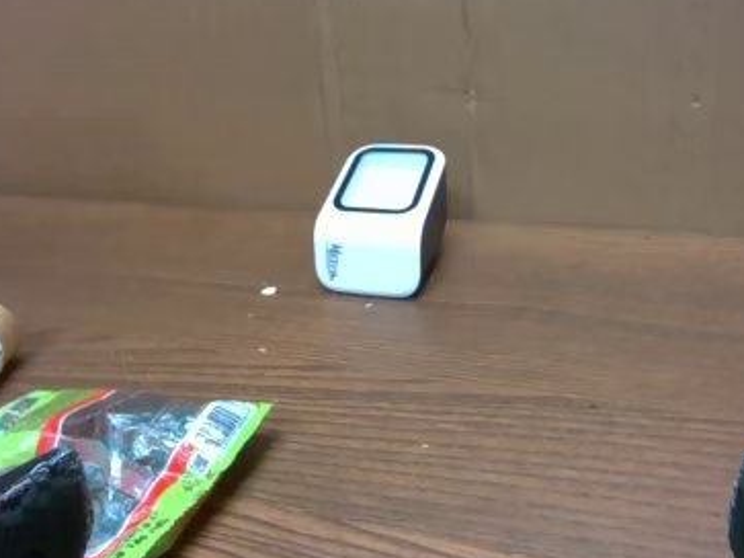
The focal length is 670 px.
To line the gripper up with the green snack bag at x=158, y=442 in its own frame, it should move 13.3cm to the left and 17.2cm down.
